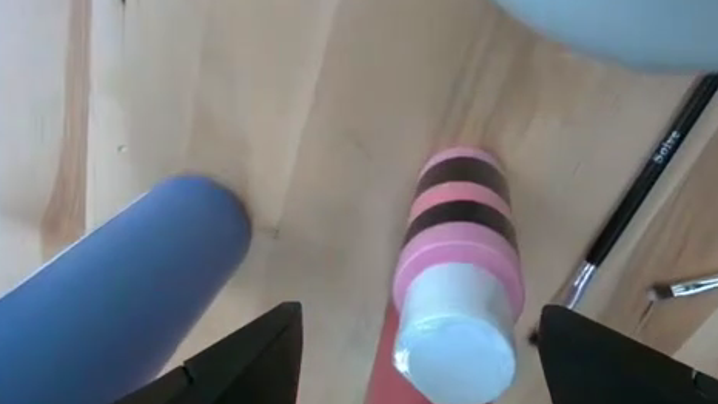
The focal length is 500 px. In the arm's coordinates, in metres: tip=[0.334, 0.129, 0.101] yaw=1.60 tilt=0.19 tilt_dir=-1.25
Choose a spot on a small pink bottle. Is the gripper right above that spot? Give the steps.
Small pink bottle: at (455, 276)
Where the gripper would land: (423, 336)
Error right in the picture ≈ 0.005 m
Error up in the picture ≈ 0.011 m
Picture right, in the arm's axes = (cos(yaw), sin(yaw)) = (cos(1.60), sin(1.60)) = (-0.029, 1.000)
Picture up, in the arm's axes = (-sin(yaw), cos(yaw)) = (-1.000, -0.029)
Move = error right × picture right + error up × picture up = 0.005 × (-0.029, 1.000) + 0.011 × (-1.000, -0.029) = (-0.011, 0.005) m
Goal = tip + move = (0.334, 0.129) + (-0.011, 0.005) = (0.323, 0.134) m
Length of the move = √((-0.011)² + 0.005²) = 0.012 m
Lined up (within 0.02 m)? 0.012 < 0.02, so yes
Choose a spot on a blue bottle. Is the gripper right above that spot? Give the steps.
Blue bottle: at (80, 307)
Where the gripper would land: (423, 336)
Error right in the picture ≈ -0.094 m
Error up in the picture ≈ -0.006 m, after correcting for the viewing angle (in raw pixels, the point is above the landing spot)
Picture right, in the arm's axes = (cos(yaw), sin(yaw)) = (cos(1.60), sin(1.60)) = (-0.029, 1.000)
Picture up, in the arm's axes = (-sin(yaw), cos(yaw)) = (-1.000, -0.029)
Move = error right × picture right + error up × picture up = -0.094 × (-0.029, 1.000) + (-0.006) × (-1.000, -0.029) = (0.009, -0.094) m
Goal = tip + move = (0.334, 0.129) + (0.009, -0.094) = (0.343, 0.035) m
Length of the move = √(0.009² + (-0.094)²) = 0.094 m
Lined up (within 0.02 m)? 0.094 ≥ 0.02, so no
